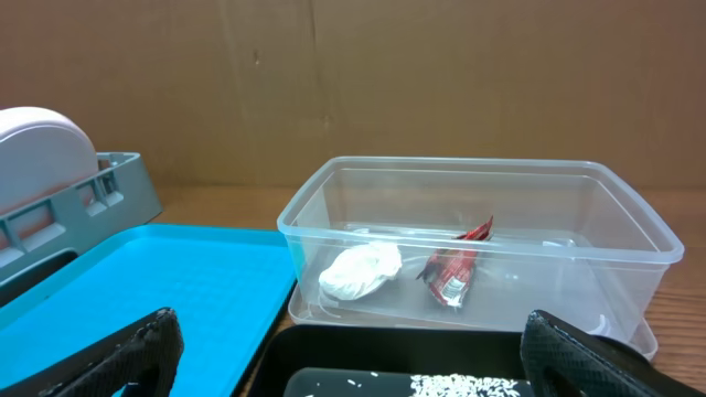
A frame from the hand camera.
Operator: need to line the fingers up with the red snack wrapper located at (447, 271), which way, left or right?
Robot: right
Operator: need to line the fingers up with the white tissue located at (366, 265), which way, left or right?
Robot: right
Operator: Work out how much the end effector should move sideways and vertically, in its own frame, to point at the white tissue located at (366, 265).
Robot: right by 15 millimetres; down by 141 millimetres
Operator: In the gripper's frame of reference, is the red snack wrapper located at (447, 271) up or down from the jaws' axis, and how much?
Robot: down by 110 millimetres
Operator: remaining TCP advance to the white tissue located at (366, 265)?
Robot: about 228 millimetres
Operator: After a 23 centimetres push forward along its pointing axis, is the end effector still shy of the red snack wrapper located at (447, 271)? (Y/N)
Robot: N
